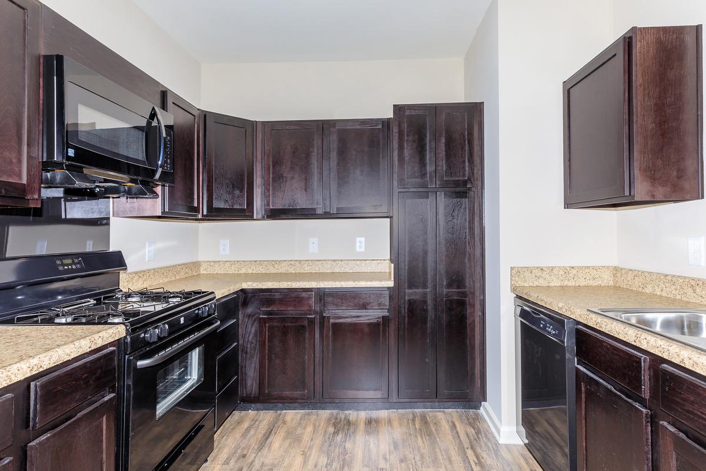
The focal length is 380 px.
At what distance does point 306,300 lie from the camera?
2.59 meters

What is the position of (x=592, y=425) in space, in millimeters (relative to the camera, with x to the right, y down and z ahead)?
(934, 742, 1486)

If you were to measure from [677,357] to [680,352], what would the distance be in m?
0.02

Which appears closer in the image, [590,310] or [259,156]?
[590,310]

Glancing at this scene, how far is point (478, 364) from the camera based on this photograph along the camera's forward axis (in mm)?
2531

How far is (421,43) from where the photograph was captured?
9.44 ft

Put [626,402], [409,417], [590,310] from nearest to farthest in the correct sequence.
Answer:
[626,402], [590,310], [409,417]

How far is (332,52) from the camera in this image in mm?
3010

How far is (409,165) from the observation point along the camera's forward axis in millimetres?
2578

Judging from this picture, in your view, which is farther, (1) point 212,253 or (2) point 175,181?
(1) point 212,253

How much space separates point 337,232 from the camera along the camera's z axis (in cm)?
311

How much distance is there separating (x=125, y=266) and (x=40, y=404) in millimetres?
1216

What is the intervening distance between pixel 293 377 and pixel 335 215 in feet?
3.80

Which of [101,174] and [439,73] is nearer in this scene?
[101,174]

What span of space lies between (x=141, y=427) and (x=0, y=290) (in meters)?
0.75

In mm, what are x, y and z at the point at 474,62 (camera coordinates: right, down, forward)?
(889, -1264, 2791)

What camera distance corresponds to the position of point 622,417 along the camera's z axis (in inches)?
50.9

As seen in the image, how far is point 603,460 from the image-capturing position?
4.67ft

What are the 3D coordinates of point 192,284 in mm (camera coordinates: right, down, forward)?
(-1041, 315, 2477)

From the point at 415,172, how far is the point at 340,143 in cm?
59

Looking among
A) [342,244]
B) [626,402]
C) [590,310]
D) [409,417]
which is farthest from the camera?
[342,244]

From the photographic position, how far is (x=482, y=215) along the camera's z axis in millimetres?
2543

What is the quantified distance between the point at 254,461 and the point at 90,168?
1650 millimetres
